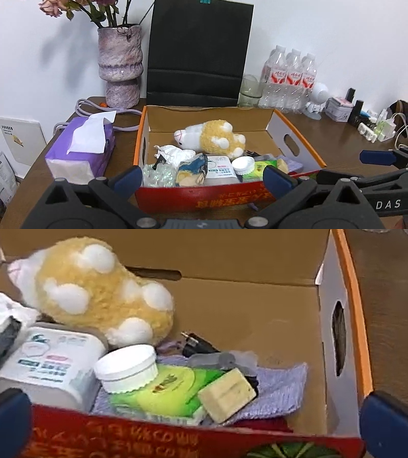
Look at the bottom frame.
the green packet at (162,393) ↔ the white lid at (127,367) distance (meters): 0.03
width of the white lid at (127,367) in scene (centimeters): 4
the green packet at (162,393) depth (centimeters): 30
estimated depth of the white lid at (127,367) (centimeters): 31
